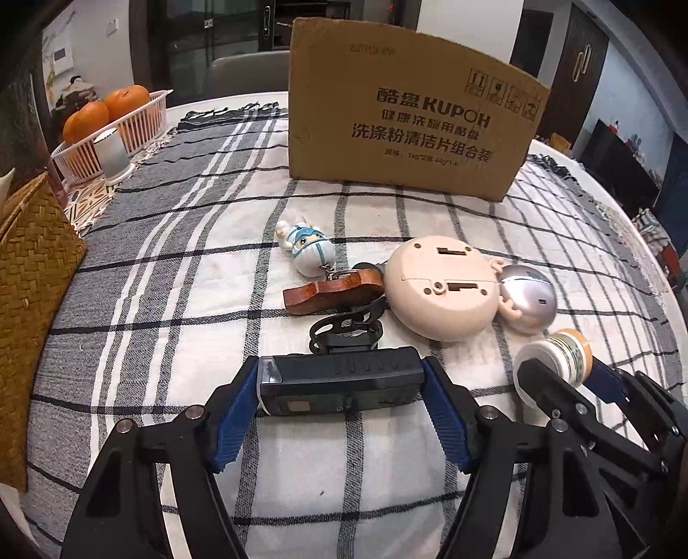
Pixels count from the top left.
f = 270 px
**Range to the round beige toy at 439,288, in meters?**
0.132 meters

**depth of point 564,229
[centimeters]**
25.4 centimeters

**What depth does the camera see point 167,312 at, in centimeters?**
14.2 centimeters

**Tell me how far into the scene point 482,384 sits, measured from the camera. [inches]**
5.3 inches

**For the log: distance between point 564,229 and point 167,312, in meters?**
0.438 meters

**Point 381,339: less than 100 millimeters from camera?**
no

